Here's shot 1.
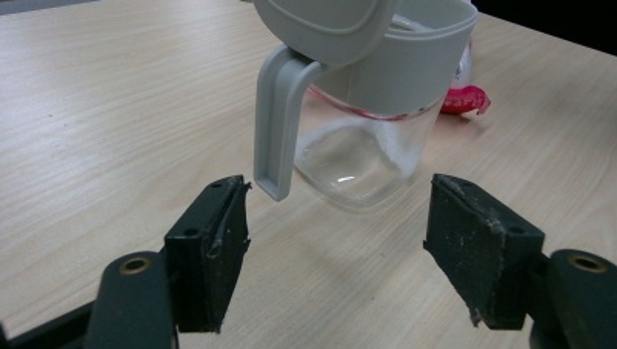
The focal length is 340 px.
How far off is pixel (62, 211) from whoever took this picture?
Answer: around 18.1 centimetres
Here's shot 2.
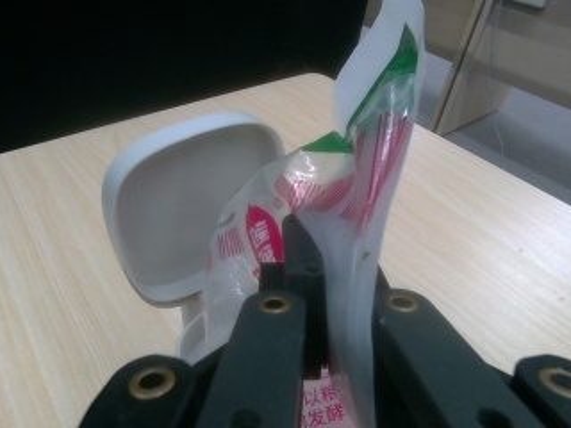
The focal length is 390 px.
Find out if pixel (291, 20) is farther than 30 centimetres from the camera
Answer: yes
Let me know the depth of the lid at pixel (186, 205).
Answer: around 14.7 centimetres
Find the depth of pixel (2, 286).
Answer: around 28.4 centimetres
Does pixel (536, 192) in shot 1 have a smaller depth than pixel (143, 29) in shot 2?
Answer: yes
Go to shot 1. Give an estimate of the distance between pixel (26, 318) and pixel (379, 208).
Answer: around 17.6 centimetres
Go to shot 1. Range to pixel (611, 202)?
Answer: around 22.1 centimetres
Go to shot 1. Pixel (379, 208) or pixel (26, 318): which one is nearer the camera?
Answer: pixel (26, 318)
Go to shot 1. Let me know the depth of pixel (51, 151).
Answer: around 21.3 centimetres
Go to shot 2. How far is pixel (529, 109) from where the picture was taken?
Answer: around 214.6 centimetres
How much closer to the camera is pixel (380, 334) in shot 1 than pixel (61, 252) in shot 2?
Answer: 16.3 centimetres
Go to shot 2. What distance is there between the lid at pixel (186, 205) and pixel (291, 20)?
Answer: around 56.4 centimetres
